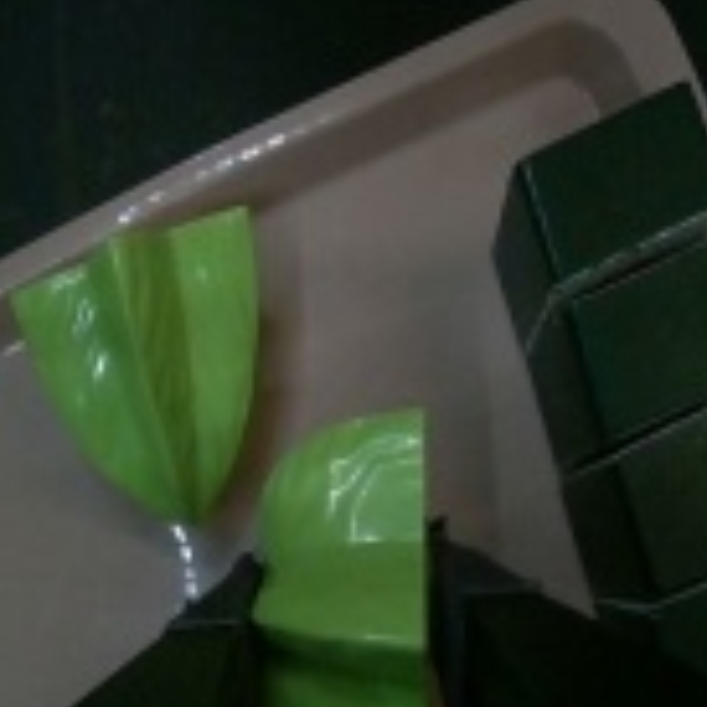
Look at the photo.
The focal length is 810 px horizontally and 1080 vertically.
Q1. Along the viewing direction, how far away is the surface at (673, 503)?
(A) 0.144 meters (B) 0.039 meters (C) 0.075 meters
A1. (A)

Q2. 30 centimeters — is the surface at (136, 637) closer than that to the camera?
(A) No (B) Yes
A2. (B)

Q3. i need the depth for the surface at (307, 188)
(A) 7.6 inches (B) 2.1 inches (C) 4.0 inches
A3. (A)

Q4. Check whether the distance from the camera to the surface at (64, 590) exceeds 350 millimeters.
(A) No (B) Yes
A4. (A)

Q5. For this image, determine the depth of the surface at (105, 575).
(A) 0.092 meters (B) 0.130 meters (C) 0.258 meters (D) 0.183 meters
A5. (D)

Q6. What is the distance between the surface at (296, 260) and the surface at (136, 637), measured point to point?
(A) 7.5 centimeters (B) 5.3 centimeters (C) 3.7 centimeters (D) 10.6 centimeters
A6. (A)

